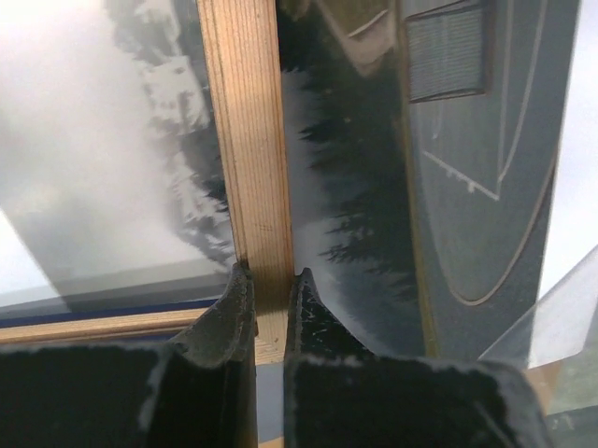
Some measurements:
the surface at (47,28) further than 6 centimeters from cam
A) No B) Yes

B

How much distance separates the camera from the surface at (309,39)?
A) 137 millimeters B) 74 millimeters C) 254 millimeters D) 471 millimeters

A

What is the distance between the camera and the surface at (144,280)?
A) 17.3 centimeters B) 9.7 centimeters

A

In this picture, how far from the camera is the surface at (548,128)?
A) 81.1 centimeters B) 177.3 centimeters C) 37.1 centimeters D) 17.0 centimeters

D

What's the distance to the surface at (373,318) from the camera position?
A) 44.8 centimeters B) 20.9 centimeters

B

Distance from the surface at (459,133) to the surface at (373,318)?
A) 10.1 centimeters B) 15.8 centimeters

A

